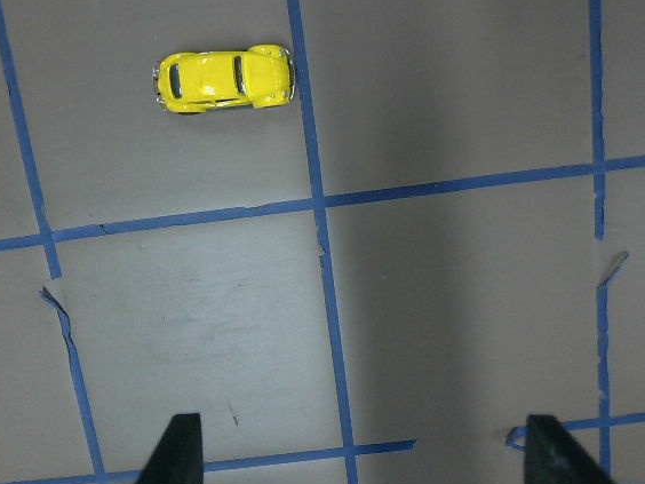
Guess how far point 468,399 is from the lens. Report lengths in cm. 50.1 cm, roughly.
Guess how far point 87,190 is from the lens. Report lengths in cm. It's about 46.0 cm away.
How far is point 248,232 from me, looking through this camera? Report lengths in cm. Maybe 46.8 cm.
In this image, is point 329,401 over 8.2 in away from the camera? Yes
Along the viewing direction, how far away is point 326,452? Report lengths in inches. 20.2 in or so.
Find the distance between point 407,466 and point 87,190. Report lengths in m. Straight line: 0.393 m.
